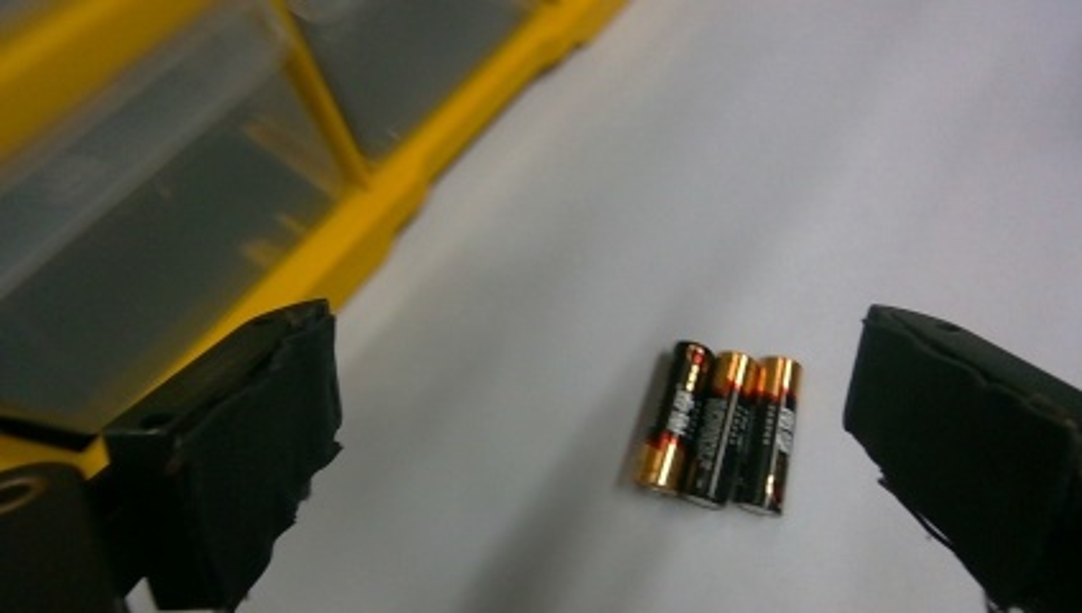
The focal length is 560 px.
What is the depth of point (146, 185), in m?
0.133
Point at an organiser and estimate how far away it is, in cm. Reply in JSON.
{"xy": [169, 190], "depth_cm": 13.9}
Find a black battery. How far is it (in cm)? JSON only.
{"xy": [715, 463], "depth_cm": 16.8}
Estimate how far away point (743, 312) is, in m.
0.202
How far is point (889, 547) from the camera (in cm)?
16.8
